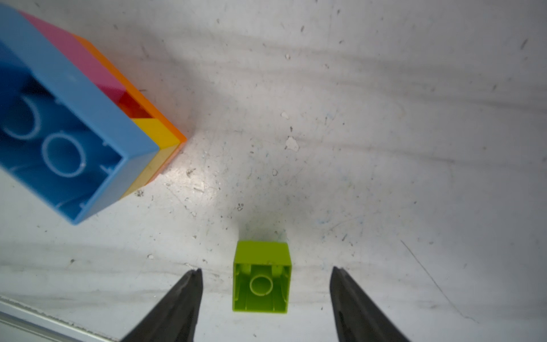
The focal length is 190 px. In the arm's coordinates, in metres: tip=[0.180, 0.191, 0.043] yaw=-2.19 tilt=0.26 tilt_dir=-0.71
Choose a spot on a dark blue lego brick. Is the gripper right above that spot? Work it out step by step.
Dark blue lego brick: at (77, 151)
Where the gripper would land: (266, 261)
Offset right in the image ≈ -0.069 m
Offset up in the image ≈ 0.060 m
Image right, in the arm's axes = (cos(yaw), sin(yaw)) = (cos(-2.19), sin(-2.19)) = (-0.580, -0.814)
Image up, in the arm's axes = (-sin(yaw), cos(yaw)) = (0.814, -0.580)
Move = offset right * image right + offset up * image up = -0.069 * (-0.580, -0.814) + 0.060 * (0.814, -0.580) = (0.089, 0.021) m
New position = tip + move = (0.180, 0.191) + (0.089, 0.021) = (0.269, 0.212) m
Length of the move = sqrt(0.089^2 + 0.021^2) = 0.091 m
Lined up (within 0.02 m)? 0.091 >= 0.02, so no
